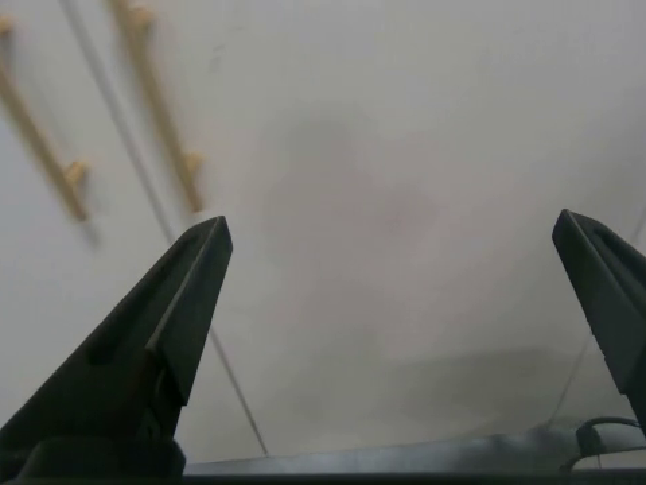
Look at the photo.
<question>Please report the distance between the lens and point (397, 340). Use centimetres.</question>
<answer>42.6 centimetres</answer>
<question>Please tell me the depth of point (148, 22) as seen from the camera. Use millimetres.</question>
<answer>236 millimetres</answer>
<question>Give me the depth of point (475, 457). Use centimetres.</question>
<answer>68.0 centimetres</answer>
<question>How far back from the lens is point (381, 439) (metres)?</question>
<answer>0.573 metres</answer>
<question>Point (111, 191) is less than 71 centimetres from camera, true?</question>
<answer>Yes</answer>
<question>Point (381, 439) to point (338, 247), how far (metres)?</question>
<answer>0.353 metres</answer>
